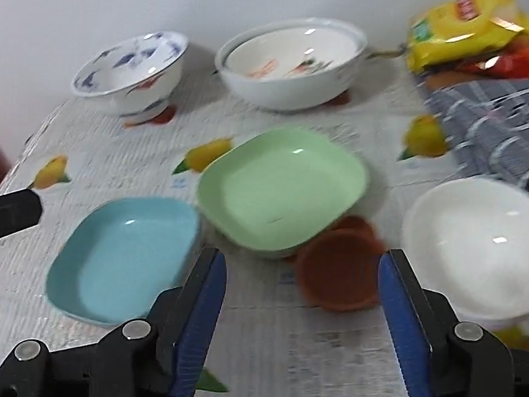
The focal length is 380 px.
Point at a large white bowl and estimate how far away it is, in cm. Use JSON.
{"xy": [293, 64], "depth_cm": 55.6}
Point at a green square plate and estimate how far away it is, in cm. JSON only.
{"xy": [286, 184], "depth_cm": 38.7}
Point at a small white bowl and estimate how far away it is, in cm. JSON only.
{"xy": [139, 93], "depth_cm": 45.0}
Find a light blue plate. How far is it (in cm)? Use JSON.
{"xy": [132, 248], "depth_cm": 33.2}
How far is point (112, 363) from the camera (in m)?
0.06
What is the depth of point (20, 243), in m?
0.36
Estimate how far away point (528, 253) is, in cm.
25.0
